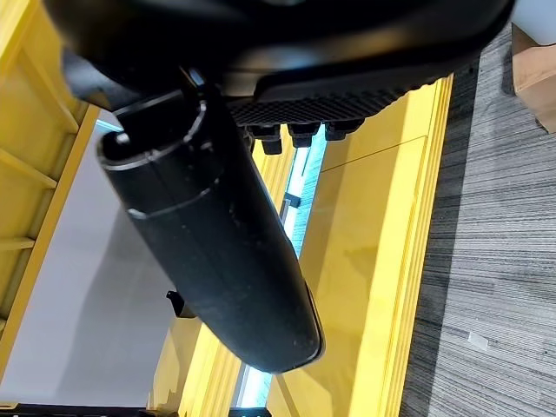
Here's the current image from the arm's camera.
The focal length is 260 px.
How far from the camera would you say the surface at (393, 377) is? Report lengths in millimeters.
437mm
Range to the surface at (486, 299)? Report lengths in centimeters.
56.2cm
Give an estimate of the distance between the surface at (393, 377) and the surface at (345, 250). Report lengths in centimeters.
28.4cm
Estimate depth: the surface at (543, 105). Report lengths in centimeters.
43.8cm
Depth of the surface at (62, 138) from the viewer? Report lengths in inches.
24.9in
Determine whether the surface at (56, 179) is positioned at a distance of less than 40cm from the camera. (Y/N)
N
